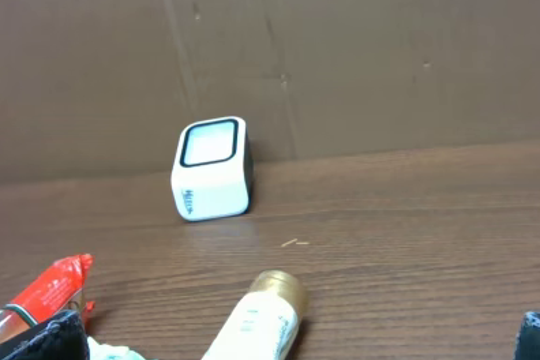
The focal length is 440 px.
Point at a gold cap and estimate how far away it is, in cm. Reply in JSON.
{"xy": [281, 288], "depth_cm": 33.3}
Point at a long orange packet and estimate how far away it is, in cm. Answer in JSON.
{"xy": [51, 292], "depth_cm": 35.8}
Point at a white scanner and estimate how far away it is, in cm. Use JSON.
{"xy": [212, 169], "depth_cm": 52.3}
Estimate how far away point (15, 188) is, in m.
0.777
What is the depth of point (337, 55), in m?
0.585
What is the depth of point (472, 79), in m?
0.561
